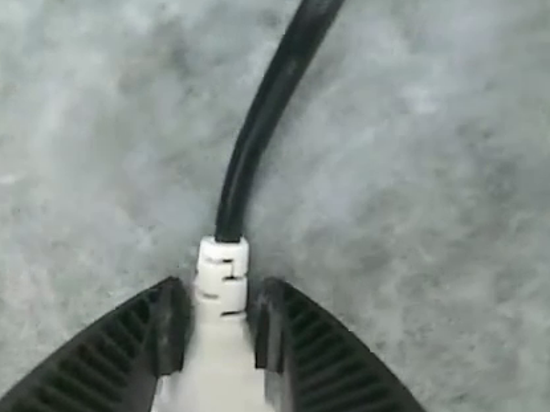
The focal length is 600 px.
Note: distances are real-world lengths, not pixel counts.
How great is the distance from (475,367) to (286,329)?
0.056 m

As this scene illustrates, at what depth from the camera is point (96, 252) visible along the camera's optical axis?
0.116 m

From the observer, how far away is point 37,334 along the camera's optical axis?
0.394 feet

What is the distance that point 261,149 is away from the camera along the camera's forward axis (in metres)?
0.112

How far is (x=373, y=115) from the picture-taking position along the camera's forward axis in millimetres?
118

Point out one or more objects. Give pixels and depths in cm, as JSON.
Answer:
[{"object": "plug", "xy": [210, 383], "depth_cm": 12.2}]

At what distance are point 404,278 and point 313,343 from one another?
3.2 centimetres

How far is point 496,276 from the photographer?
0.136 metres

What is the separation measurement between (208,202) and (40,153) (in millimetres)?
33

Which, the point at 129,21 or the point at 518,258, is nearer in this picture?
the point at 129,21

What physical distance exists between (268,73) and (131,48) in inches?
0.98

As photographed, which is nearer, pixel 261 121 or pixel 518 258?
pixel 261 121

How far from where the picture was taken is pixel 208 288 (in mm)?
117

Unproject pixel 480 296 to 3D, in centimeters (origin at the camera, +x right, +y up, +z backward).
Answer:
(4.4, -2.0, -13.7)

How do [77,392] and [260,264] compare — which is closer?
[77,392]

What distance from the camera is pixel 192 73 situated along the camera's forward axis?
0.109 meters

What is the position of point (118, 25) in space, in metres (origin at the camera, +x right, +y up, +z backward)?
(-0.028, 0.032, -0.104)

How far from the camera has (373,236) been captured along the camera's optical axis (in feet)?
0.415
